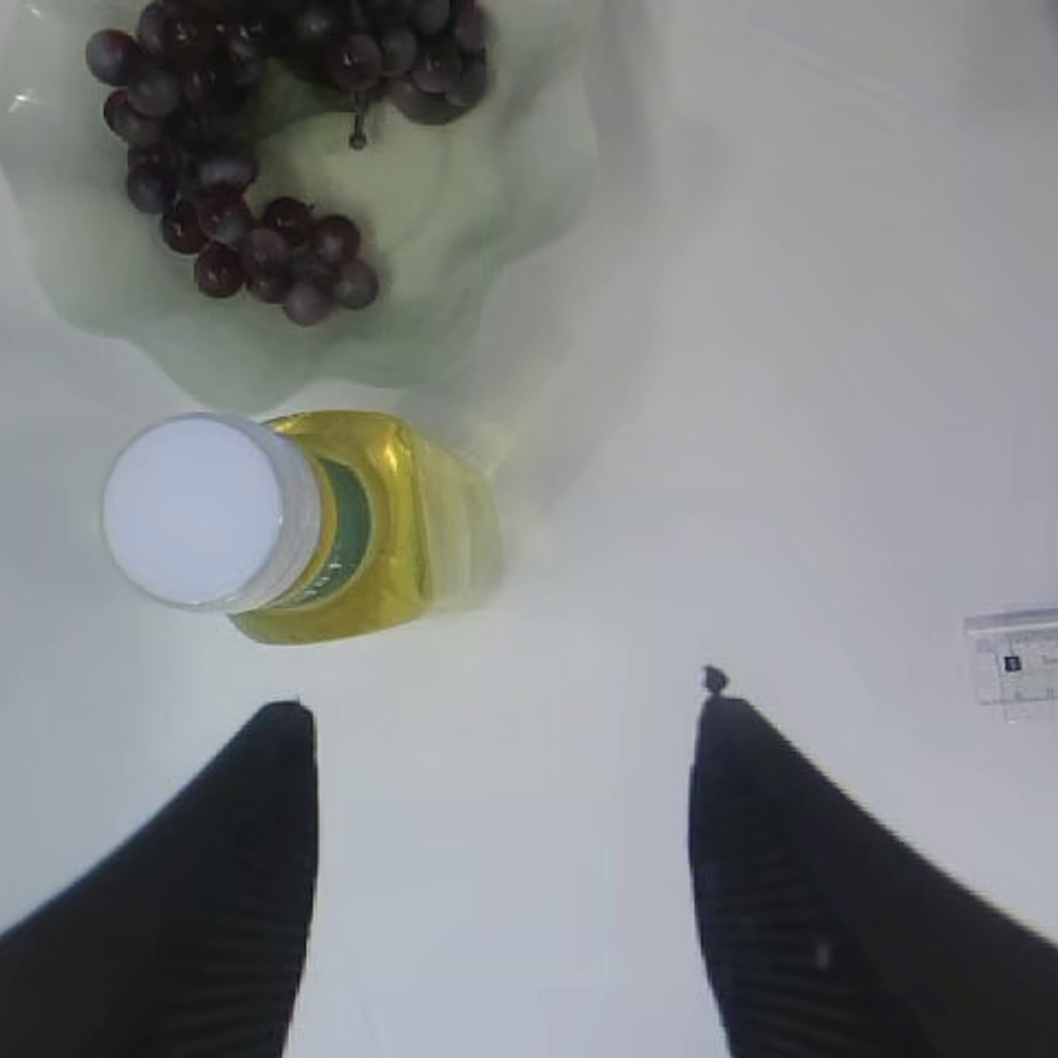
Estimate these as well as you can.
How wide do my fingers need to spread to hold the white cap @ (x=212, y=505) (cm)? 4.2
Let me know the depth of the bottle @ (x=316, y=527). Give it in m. 0.229
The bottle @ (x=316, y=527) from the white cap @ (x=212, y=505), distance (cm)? 2.4
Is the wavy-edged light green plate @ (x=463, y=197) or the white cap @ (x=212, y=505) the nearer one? white cap
